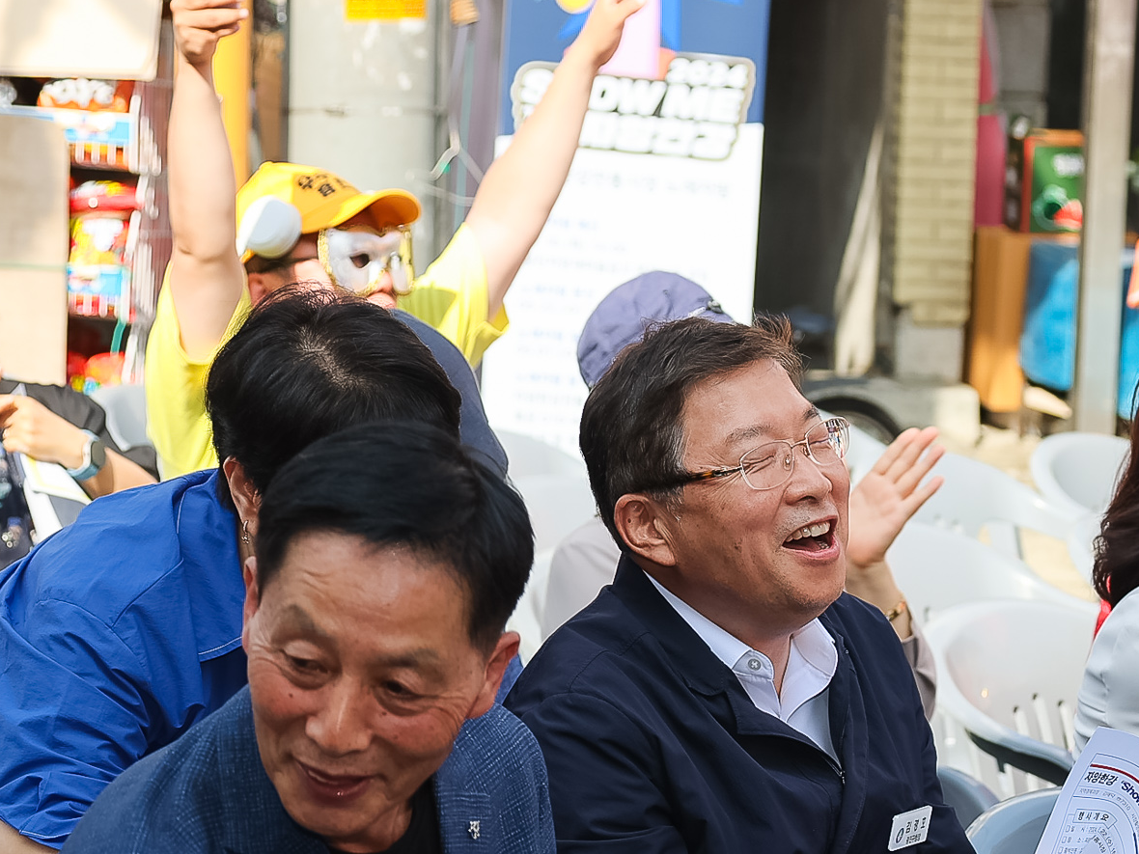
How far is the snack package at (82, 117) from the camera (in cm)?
675.0
